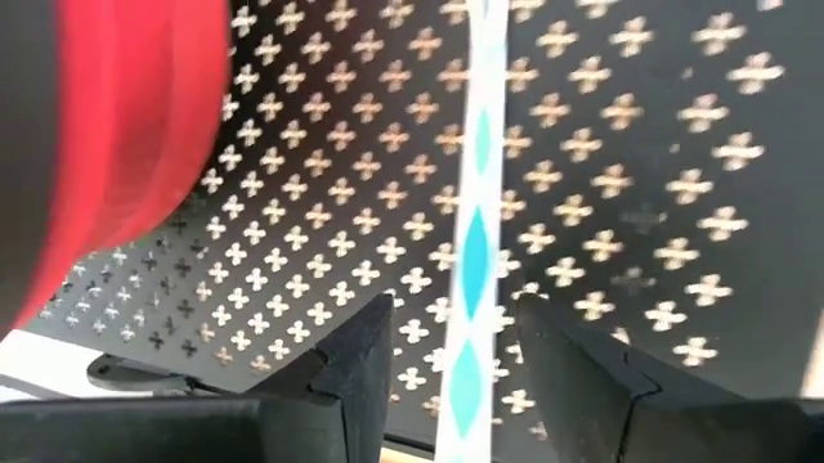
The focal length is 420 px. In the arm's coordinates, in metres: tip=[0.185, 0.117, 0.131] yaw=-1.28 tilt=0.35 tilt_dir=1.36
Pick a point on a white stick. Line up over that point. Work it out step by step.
White stick: pixel (466, 347)
Where the gripper would land: (455, 305)
Gap right in the image: about 0.004 m
Gap up in the image: about -0.012 m
Image right, in the arm's axes = (cos(yaw), sin(yaw)) = (cos(-1.28), sin(-1.28)) = (0.287, -0.958)
Image up, in the arm's axes = (-sin(yaw), cos(yaw)) = (0.958, 0.287)
Move = gap right * image right + gap up * image up = 0.004 * (0.287, -0.958) + (-0.012) * (0.958, 0.287) = (-0.010, -0.007) m
New position = tip + move = (0.185, 0.117) + (-0.010, -0.007) = (0.175, 0.110) m
Length of the move = sqrt((-0.010)^2 + (-0.007)^2) = 0.012 m
Lined up already (within 0.02 m)? 0.012 < 0.02, so yes
